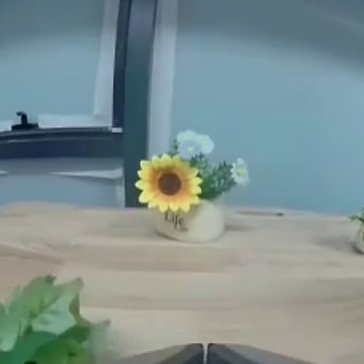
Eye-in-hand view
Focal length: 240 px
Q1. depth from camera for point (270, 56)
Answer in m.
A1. 0.857 m from the camera.

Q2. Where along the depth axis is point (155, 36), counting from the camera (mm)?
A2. Point (155, 36) sits about 835 mm away.

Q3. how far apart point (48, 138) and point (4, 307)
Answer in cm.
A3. ~86.0 cm

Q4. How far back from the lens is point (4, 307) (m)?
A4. I'd estimate 0.112 m.

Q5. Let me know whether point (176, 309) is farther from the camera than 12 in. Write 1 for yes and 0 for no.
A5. 0

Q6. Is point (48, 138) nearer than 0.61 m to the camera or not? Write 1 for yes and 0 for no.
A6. 0

